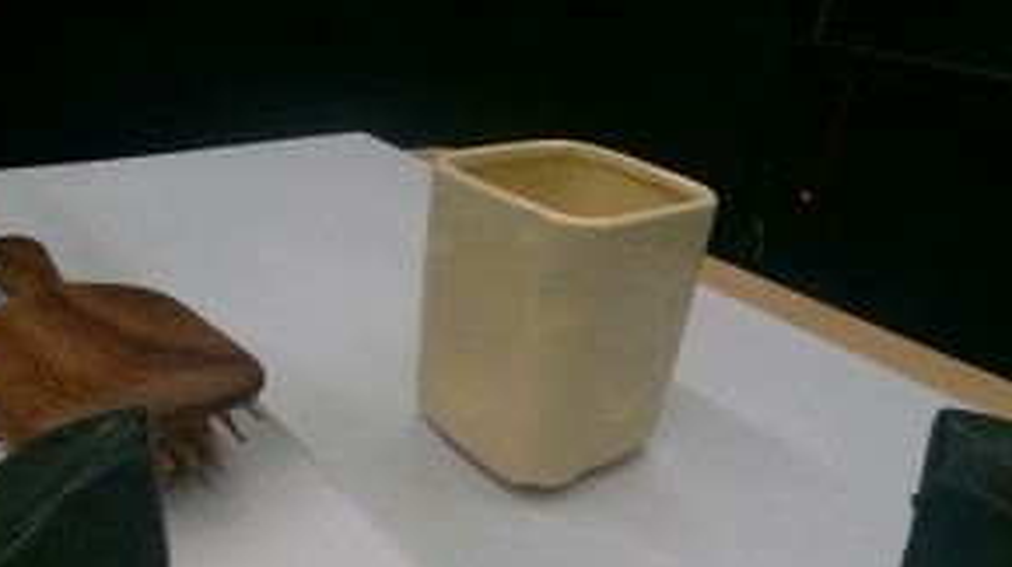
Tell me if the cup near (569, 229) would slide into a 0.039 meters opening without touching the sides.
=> nope
